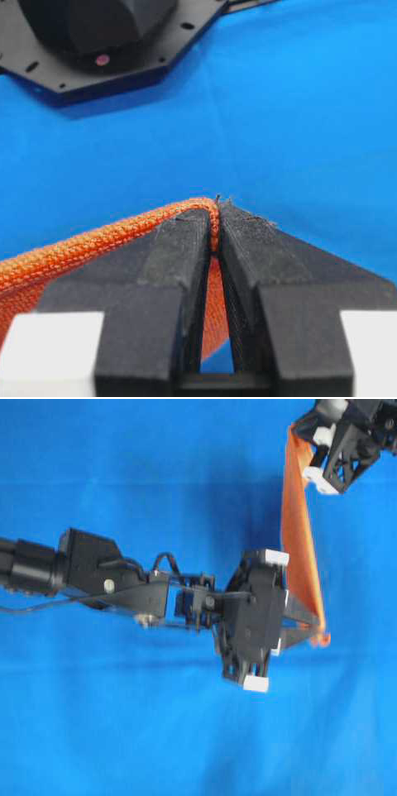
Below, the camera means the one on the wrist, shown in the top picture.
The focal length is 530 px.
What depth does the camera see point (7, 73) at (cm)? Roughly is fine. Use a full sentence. The z-distance from the camera to point (7, 73) is 42 cm.
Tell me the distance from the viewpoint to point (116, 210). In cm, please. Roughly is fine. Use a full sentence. Point (116, 210) sits 34 cm from the camera.
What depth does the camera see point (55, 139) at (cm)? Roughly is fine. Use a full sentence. The depth of point (55, 139) is 38 cm.
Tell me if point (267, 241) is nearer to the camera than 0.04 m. Nope
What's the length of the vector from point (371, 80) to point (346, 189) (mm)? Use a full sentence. Point (371, 80) and point (346, 189) are 85 mm apart.
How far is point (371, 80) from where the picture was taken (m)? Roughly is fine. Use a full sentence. Seen from the camera, point (371, 80) lies at a depth of 0.36 m.
